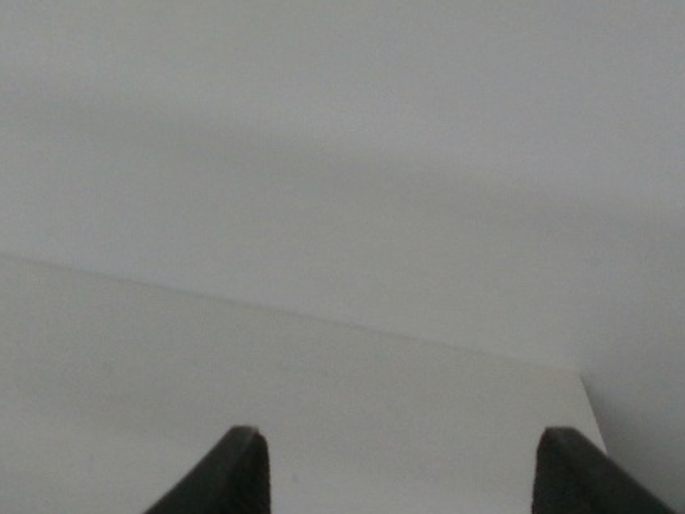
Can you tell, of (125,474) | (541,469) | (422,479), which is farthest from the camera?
(422,479)

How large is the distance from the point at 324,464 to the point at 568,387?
10.11 inches

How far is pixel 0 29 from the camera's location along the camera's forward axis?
63.2 cm

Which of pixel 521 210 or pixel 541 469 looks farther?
pixel 521 210

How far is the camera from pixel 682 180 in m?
0.60

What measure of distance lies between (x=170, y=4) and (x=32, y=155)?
18.9 centimetres

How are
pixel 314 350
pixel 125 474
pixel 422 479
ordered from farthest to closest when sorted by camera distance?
pixel 314 350
pixel 422 479
pixel 125 474

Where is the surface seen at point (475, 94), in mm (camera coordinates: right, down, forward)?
(104, -126, 590)

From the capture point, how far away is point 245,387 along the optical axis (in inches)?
22.27

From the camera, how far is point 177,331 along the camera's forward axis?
60.7 centimetres

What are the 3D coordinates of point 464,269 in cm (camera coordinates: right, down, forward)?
(10.6, 1.1, 65.9)

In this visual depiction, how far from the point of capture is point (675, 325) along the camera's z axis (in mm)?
657

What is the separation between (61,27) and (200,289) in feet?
0.81

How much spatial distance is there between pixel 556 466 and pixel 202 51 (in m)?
0.56

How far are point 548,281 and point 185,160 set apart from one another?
1.081 ft

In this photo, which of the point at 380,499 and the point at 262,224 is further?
the point at 262,224

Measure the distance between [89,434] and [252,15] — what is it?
1.085 feet

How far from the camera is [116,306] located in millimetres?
620

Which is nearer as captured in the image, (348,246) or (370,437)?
(370,437)

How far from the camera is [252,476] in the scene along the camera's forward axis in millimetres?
99

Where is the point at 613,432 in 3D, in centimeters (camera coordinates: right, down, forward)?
(25.9, 16.7, 71.5)

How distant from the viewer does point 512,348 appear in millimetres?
687

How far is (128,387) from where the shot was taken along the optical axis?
21.23 inches
